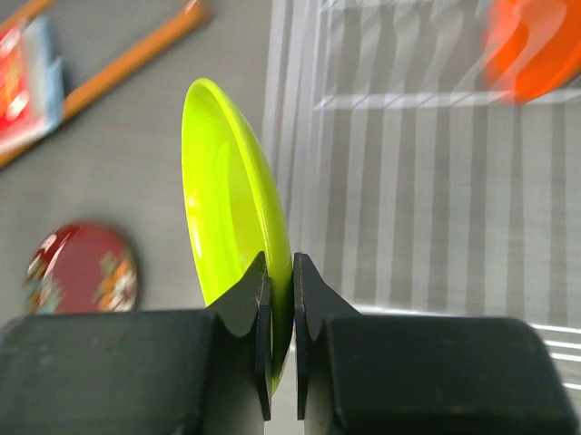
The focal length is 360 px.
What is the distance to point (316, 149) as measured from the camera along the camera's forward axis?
14.30 inches

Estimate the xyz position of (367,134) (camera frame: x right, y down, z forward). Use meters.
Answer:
(0.074, -0.082, 0.351)

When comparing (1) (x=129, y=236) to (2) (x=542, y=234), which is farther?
(1) (x=129, y=236)

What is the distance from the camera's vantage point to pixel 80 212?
437 mm

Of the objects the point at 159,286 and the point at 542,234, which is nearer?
the point at 542,234

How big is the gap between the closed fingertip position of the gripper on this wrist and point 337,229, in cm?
20.4

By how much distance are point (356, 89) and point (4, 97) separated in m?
0.433

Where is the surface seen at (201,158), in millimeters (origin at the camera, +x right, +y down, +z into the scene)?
(-52, -34, 206)

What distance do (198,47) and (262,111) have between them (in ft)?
0.398

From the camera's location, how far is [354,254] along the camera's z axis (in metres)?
0.340

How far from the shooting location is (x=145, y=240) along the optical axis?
407 millimetres

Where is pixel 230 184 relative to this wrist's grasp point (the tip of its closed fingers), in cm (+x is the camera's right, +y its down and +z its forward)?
(-3.2, -3.6, 4.9)

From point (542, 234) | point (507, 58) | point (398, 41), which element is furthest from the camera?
point (398, 41)

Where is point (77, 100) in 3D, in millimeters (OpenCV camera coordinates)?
(-263, -144, 432)

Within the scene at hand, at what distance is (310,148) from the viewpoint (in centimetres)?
36.5

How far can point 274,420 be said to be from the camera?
0.343 meters

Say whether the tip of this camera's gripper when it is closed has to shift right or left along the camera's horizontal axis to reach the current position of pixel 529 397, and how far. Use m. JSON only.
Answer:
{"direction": "right", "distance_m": 0.023}

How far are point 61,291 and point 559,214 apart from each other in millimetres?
522

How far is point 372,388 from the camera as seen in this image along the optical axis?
30 mm

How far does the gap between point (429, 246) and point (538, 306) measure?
0.098 metres

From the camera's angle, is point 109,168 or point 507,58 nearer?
point 507,58

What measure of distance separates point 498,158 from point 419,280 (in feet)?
0.427

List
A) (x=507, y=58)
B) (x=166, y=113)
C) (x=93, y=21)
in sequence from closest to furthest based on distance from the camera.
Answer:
1. (x=507, y=58)
2. (x=166, y=113)
3. (x=93, y=21)

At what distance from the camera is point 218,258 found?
214 mm

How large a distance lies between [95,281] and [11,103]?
24.8 centimetres

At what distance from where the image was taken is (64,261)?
422 mm

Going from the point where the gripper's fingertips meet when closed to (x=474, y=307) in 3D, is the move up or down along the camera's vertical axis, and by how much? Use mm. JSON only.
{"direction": "down", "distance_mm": 61}
